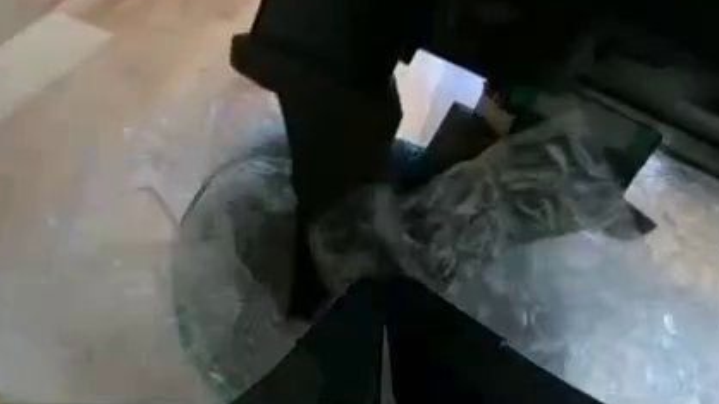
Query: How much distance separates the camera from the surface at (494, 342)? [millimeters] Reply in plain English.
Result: The surface at (494, 342) appears at a camera distance of 77 mm.
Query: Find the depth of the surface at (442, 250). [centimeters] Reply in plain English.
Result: From the lens, the surface at (442, 250) is about 12.1 cm away.
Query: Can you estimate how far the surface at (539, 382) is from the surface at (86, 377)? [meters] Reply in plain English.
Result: The direct distance between the surface at (86, 377) and the surface at (539, 382) works out to 0.161 m.
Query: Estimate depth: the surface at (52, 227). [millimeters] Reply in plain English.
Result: Along the camera's viewing axis, the surface at (52, 227) is 207 mm out.
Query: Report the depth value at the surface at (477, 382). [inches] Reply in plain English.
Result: From the lens, the surface at (477, 382) is about 2.6 in away.
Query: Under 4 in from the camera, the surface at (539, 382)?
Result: yep
